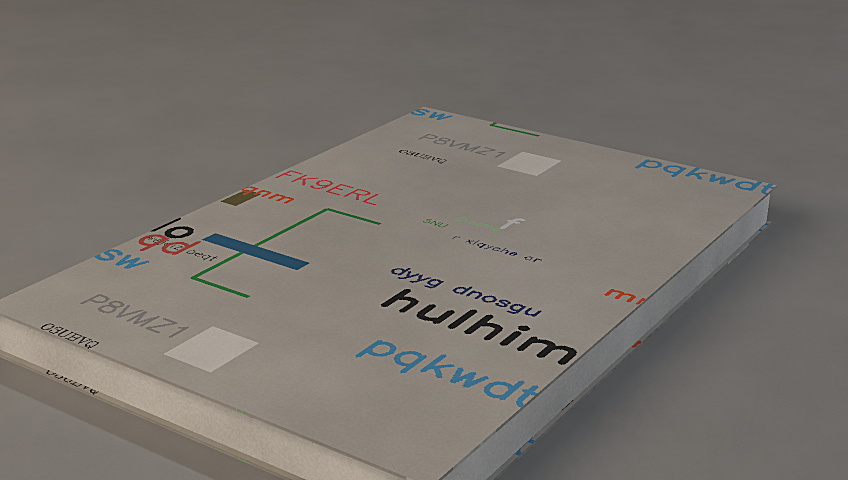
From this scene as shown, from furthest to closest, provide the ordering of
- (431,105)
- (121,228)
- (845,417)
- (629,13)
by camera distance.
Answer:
(629,13)
(431,105)
(121,228)
(845,417)

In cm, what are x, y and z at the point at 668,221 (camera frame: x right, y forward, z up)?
(8.6, 44.6, 0.7)

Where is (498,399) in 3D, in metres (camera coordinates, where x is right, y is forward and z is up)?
(0.020, 0.336, -0.042)

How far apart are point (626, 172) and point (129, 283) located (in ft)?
0.651

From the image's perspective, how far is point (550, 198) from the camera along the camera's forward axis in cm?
46.4

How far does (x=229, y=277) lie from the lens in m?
0.401

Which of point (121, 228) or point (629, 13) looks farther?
point (629, 13)

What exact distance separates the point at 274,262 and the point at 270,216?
0.038 metres

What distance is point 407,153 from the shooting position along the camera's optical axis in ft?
1.660

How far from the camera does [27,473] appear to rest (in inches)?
12.98

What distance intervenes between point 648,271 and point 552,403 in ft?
0.248

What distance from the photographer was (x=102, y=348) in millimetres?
358

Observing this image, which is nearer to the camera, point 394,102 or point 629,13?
point 394,102

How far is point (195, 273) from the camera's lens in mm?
403

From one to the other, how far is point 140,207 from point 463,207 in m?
0.130

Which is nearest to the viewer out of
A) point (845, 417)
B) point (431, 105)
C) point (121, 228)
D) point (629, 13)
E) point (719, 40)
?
point (845, 417)

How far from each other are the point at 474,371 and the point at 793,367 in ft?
0.344

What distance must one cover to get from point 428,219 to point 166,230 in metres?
0.091

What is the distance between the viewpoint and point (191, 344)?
36.1cm

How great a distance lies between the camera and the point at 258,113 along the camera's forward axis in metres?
0.599

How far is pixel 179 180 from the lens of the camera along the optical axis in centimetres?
52.0

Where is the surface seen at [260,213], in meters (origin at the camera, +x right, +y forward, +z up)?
(-0.058, 0.448, 0.009)
